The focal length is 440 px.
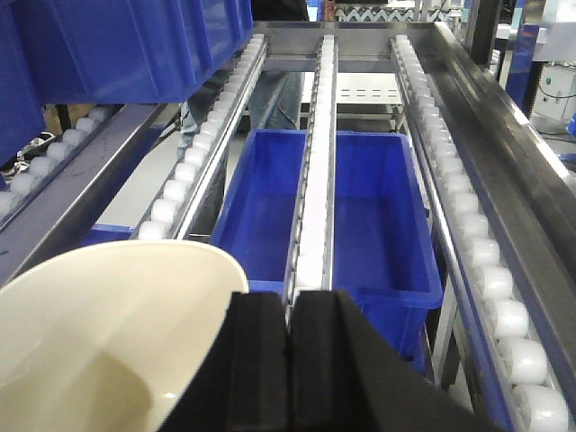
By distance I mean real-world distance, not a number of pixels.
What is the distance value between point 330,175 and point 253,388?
42.9cm

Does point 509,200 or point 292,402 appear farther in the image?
point 509,200

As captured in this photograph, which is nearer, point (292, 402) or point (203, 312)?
point (292, 402)

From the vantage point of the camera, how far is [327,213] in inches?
17.06

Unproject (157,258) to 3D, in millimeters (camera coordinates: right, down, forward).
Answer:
(-75, 32, 254)

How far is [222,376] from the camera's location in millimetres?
82

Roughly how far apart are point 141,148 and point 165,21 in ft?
0.52

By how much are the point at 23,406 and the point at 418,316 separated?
0.52 metres

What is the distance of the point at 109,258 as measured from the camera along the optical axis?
0.815 ft

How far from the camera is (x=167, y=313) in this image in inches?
10.41

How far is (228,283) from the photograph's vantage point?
239 mm

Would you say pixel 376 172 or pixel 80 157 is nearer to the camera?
pixel 80 157

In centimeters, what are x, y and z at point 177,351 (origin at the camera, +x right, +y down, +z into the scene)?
(-6.6, 8.9, 26.9)

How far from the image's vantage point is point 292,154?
1.03 meters

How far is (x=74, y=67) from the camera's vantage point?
578 mm

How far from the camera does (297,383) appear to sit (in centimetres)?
8.3

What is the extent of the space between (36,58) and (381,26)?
0.65m

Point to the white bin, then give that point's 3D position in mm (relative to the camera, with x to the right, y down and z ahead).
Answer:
(99, 342), at (-109, 81, 259)
